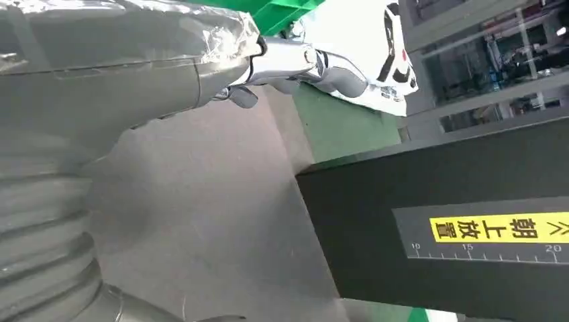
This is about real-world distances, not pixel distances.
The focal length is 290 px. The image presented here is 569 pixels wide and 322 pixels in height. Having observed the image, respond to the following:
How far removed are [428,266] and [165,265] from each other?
0.671 feet

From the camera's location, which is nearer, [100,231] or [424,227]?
[100,231]

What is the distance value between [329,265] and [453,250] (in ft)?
0.425

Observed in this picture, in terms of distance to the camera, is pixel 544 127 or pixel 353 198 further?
pixel 353 198

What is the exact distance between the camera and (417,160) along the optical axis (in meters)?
0.219

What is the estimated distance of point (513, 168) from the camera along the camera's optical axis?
0.182m

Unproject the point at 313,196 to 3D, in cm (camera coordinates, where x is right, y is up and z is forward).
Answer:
(2.5, -3.5, 29.4)

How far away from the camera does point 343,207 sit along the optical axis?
275 millimetres

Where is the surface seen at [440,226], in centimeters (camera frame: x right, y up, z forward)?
(11.8, -5.0, 22.2)

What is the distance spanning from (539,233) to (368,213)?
0.119 metres

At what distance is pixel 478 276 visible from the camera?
8.47 inches

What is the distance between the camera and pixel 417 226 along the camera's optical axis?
0.234 metres

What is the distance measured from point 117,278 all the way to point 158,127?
0.098 metres

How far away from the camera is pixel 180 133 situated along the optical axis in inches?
8.31

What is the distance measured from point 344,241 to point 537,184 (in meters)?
0.161

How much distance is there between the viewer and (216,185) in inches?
8.90

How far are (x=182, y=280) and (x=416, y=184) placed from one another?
0.185 m

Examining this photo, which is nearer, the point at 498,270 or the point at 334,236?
the point at 498,270

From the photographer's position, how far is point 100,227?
16.3cm

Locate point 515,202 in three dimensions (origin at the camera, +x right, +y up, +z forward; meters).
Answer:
(0.149, -0.027, 0.187)

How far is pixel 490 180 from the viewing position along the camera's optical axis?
7.55 inches
